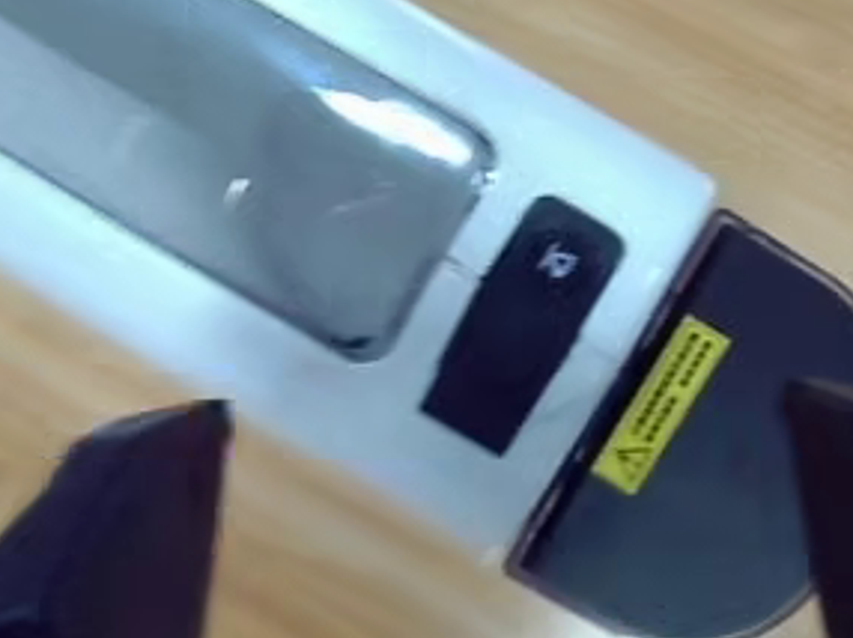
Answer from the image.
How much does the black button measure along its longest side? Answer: approx. 1.8in
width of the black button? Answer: approx. 0.8in
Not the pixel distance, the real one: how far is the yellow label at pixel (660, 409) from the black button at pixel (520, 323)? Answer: approx. 2.6in
